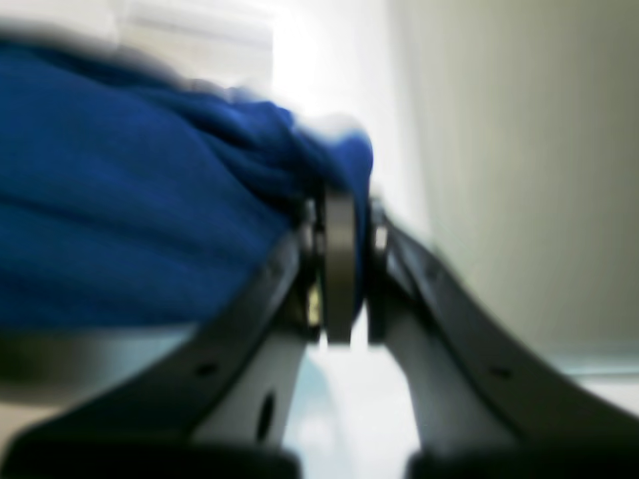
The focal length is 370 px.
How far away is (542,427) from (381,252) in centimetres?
5.2

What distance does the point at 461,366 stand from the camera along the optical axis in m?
0.056

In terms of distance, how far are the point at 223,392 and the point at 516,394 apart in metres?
0.042

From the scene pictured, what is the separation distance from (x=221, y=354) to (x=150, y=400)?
12 millimetres

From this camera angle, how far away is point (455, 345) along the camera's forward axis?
0.059 m

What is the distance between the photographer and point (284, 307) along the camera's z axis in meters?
0.078

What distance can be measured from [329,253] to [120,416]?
0.187 ft

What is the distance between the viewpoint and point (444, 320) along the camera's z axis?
6.4 cm

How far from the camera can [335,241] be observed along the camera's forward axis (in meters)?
0.095

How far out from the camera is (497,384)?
0.051m

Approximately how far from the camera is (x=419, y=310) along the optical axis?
72mm

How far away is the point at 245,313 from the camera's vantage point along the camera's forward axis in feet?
0.236

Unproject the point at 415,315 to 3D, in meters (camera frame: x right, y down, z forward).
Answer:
(0.020, 0.016, 0.074)

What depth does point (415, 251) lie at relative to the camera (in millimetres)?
85

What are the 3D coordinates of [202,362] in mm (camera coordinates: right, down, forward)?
(-19, 20, 60)

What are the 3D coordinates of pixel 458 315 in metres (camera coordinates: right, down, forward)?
(0.026, 0.014, 0.066)
